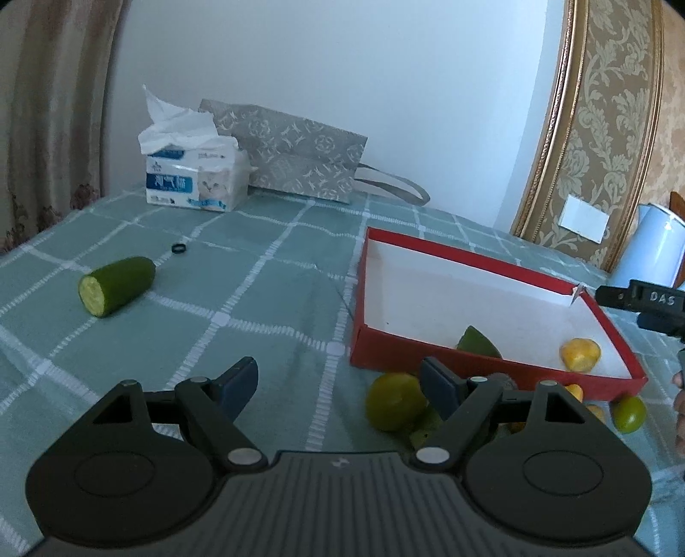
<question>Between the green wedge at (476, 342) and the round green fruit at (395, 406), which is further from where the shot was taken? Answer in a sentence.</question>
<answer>The green wedge is more distant.</answer>
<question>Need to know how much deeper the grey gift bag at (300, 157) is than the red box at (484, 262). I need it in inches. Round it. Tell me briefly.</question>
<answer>5 inches.</answer>
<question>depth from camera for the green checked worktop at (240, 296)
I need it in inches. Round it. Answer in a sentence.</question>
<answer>It's roughly 10 inches from the lens.</answer>
